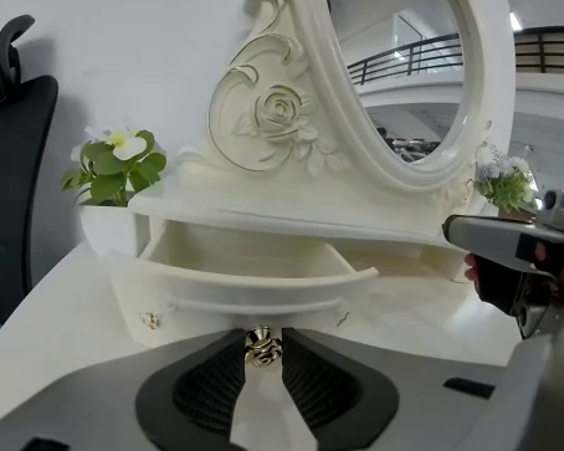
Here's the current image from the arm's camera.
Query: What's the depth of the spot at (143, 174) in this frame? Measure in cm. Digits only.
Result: 13.9
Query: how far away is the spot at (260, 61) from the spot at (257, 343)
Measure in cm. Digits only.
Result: 28.9
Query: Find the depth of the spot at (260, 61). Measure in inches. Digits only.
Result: 7.5
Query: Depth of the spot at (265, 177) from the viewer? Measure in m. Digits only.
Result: 0.251
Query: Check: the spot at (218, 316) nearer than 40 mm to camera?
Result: No.
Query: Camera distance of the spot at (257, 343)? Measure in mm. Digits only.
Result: 97
